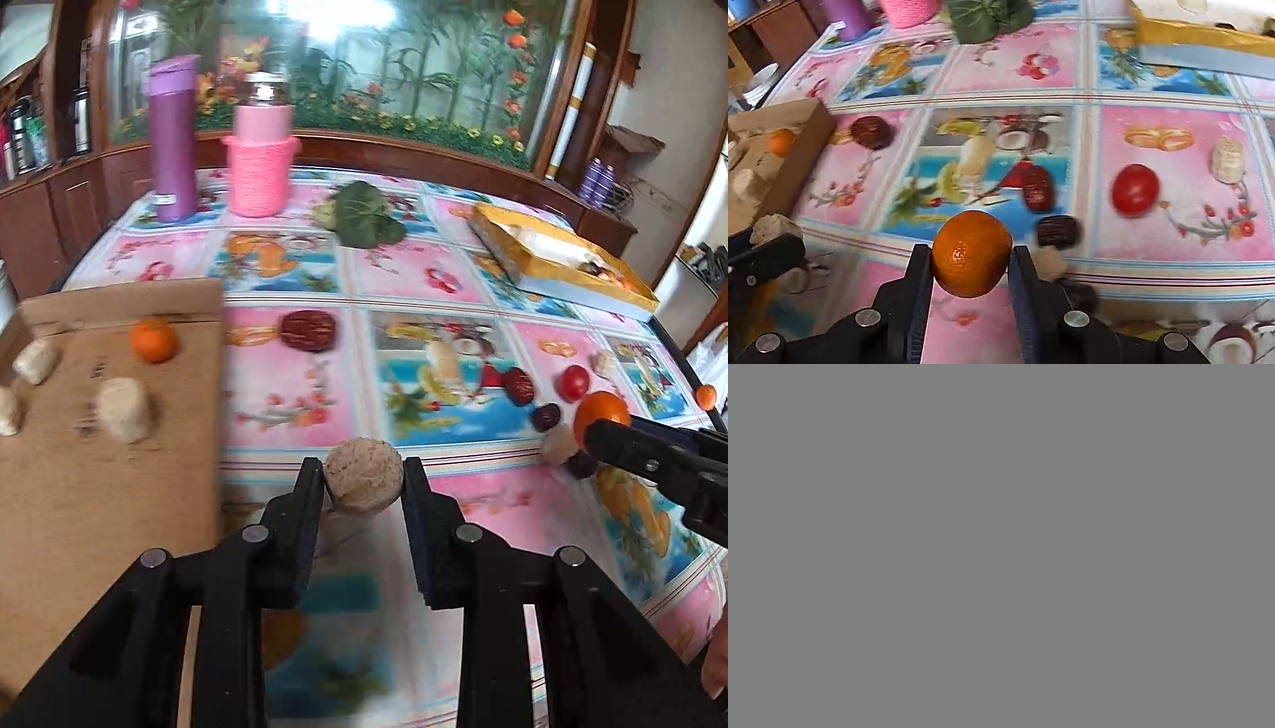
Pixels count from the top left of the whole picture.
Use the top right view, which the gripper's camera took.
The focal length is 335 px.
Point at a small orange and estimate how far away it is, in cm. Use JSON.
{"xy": [971, 260], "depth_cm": 10.8}
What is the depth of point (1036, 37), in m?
0.340
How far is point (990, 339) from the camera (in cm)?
16.2
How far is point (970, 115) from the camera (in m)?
0.282
